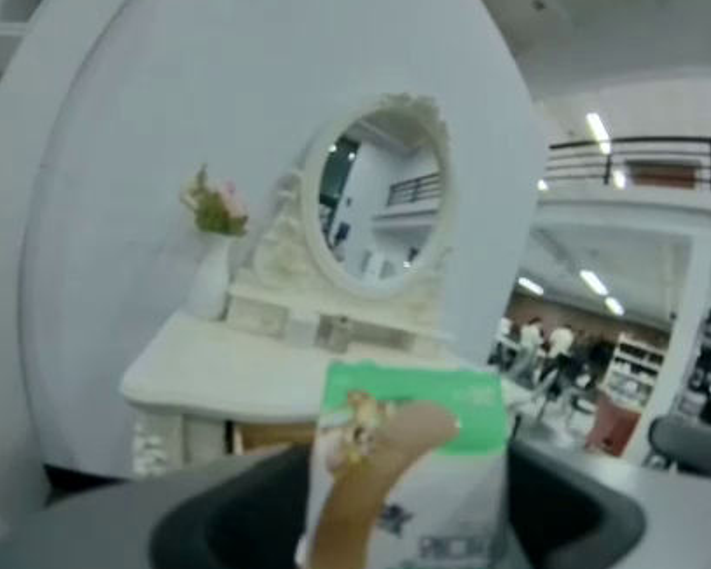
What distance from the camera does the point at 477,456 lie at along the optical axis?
0.225 feet

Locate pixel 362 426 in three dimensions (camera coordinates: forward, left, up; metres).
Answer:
(0.081, -0.001, -0.048)

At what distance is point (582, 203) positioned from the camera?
7.696 ft

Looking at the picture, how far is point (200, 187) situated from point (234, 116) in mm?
258

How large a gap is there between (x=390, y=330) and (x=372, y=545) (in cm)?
79.6

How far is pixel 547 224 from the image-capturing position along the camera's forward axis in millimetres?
2882

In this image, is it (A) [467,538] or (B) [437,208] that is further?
(B) [437,208]

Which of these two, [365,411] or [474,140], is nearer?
[365,411]

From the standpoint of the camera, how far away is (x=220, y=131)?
632 millimetres

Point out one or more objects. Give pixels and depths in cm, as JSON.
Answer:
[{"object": "small green-and-white box", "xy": [406, 517], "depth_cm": 6.3}]

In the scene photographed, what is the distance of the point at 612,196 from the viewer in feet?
6.52

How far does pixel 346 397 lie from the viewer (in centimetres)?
8.9

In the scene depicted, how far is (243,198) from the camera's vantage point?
0.68 meters

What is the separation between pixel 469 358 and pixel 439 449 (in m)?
1.23

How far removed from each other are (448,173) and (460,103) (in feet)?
1.02

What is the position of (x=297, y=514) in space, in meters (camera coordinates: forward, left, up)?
(0.067, 0.022, -0.072)

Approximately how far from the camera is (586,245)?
3.02 meters

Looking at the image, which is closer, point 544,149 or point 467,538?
point 467,538
